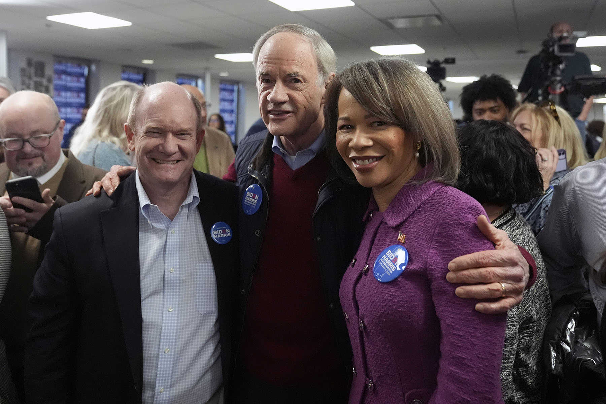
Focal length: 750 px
Of the black smartphone at pixel [24, 190] and the blonde woman in background at pixel [546, 144], the more distant from the viewpoint is the blonde woman in background.
The range from the camera to the maroon sweater at pixel [290, 290] is 215 cm.
